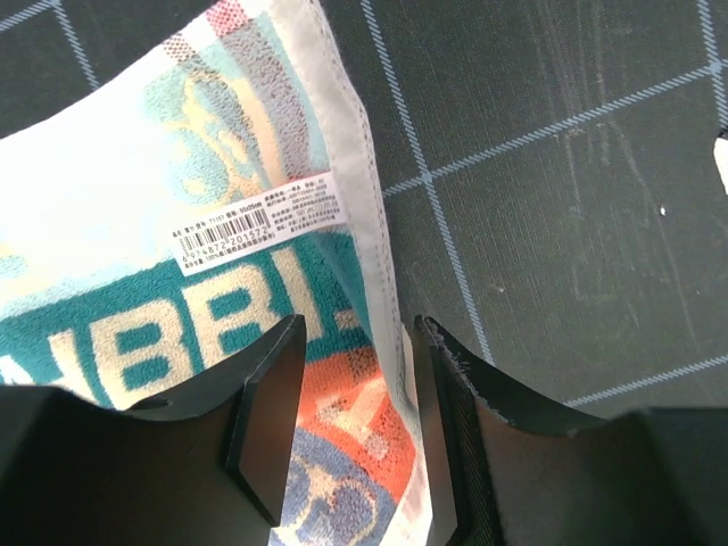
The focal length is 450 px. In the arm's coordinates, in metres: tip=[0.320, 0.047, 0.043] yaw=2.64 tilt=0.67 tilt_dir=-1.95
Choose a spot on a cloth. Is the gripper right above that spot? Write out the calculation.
Cloth: at (243, 107)
Spot straight below the gripper: (362, 310)
Error right in the image ≈ -0.043 m
Error up in the image ≈ 0.072 m
Image right, in the arm's axes = (cos(yaw), sin(yaw)) = (cos(2.64), sin(2.64)) = (-0.877, 0.481)
Image up, in the arm's axes = (-sin(yaw), cos(yaw)) = (-0.481, -0.877)
Move = error right × image right + error up × image up = -0.043 × (-0.877, 0.481) + 0.072 × (-0.481, -0.877) = (0.003, -0.084) m
Goal = tip + move = (0.320, 0.047) + (0.003, -0.084) = (0.323, -0.037) m
Length of the move = √(0.003² + (-0.084)²) = 0.084 m
Lined up (within 0.02 m)? 0.084 ≥ 0.02, so no
